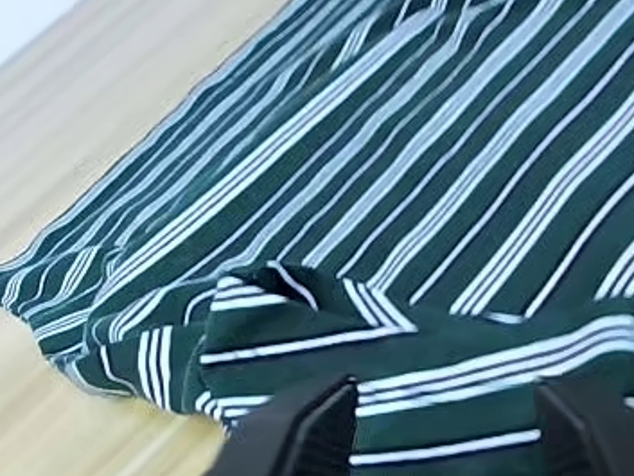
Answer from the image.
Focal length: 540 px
What's the spatial distance between point x=18, y=67 and point x=324, y=342, in cm? Answer in a sentence.
It's about 56.5 cm.

Measured from the camera, is point x=532, y=78 farther than point x=324, y=342?
yes

What depth does the camera see point x=516, y=200 at, in cm? Answer in a sentence.
I'd say 17.5 cm.

Give the range difference of point x=18, y=67 relative to point x=281, y=343. (Unit: cm) Tell me briefly.
About 44.1 cm.

At what distance from the camera does point x=105, y=58 appear, in cm? Answer in a sentence.
It's 51.8 cm away.

Point x=273, y=358 is how far from the camera, in cm? Tell me briefly.
Roughly 16.6 cm.

From point x=281, y=343, how far is point x=532, y=78, in cm? Tell me briefly.
Looks like 14.2 cm.

So how far is point x=273, y=358 from point x=105, y=58, in cm? Tell me briefly.
approx 42.2 cm

